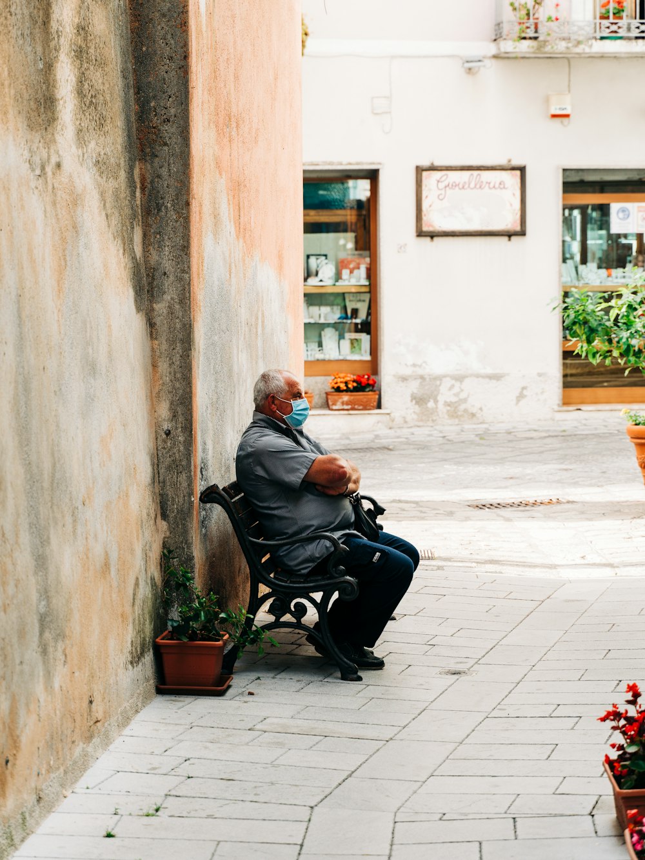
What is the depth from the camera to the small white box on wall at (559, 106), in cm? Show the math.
Edges: (559, 93), (559, 118)
Real size across the view ≈ 34.0 cm
Size in pixels = 118 - 93 = 25 px
Focal length ≈ 1170 px
Distance = focal length × real size / size in pixels = 1170 × 34.0 / 25 = 1591.2 cm
